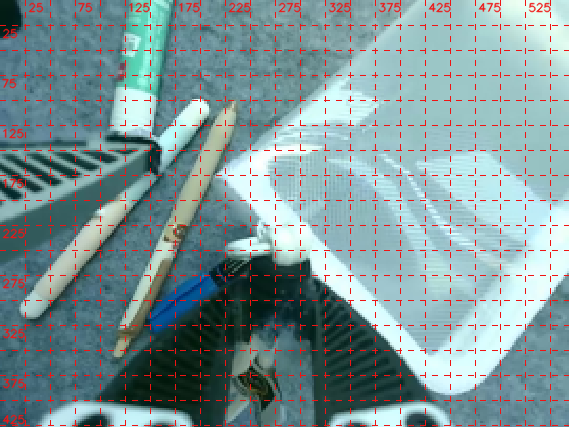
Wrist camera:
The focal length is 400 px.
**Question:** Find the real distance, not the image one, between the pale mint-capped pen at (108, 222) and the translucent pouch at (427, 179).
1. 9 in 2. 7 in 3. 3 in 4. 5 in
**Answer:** 2. 7 in

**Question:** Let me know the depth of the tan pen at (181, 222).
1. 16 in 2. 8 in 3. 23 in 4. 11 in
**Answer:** 2. 8 in

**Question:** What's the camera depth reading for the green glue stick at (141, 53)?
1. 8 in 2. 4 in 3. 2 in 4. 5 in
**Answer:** 1. 8 in

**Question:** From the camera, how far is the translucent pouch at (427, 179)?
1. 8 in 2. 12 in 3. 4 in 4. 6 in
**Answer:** 1. 8 in

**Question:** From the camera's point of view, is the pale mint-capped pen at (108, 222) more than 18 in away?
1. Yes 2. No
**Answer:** 2. No

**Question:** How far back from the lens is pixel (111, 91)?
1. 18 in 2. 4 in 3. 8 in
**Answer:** 3. 8 in

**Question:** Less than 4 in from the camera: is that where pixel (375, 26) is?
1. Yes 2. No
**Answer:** 2. No

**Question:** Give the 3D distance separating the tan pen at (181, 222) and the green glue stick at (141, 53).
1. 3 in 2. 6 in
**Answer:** 1. 3 in

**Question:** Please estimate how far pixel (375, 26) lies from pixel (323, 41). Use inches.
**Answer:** 1 in

